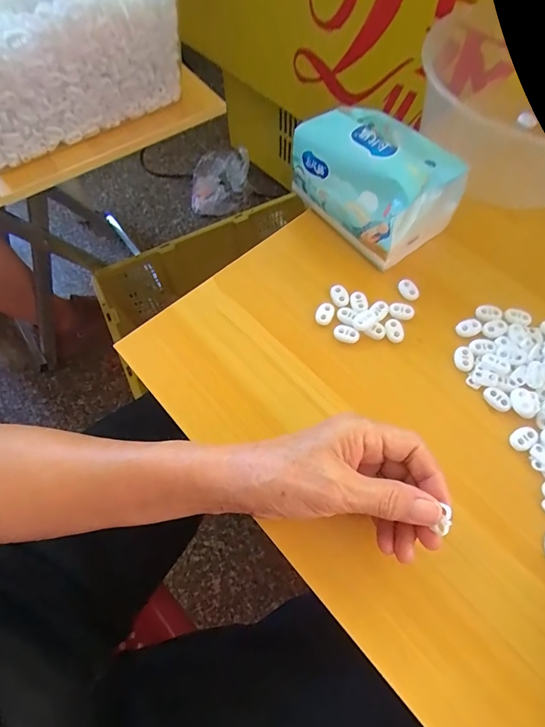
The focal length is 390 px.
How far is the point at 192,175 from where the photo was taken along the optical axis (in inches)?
44.41

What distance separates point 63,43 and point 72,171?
0.120 m

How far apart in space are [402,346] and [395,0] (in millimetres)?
543

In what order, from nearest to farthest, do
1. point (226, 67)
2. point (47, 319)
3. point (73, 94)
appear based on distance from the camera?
point (73, 94) < point (47, 319) < point (226, 67)

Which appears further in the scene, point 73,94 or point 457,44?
point 457,44

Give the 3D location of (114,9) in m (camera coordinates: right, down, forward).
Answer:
(-0.160, -0.358, 0.391)

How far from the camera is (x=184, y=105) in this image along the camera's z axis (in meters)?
0.500

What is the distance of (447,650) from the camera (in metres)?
0.247

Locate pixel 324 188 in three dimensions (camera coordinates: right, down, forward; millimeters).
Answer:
(50, -168, 371)

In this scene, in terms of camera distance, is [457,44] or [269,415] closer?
[269,415]

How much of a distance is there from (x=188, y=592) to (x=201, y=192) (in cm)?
98.5

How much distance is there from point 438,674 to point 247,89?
3.952 feet

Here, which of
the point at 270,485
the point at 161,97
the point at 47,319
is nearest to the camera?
the point at 270,485

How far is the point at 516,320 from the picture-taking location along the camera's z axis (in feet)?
1.131

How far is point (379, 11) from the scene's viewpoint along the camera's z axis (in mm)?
567

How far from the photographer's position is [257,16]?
2.941 ft

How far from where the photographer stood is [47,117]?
16.66 inches

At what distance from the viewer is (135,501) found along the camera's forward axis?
0.260m

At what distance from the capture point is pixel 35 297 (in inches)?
31.14

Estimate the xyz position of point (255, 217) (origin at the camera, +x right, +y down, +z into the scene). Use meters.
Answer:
(-0.035, -0.299, 0.793)

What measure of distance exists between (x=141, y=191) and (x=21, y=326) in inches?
20.15

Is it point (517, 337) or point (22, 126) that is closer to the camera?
point (517, 337)

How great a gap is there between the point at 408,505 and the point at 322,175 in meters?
0.297
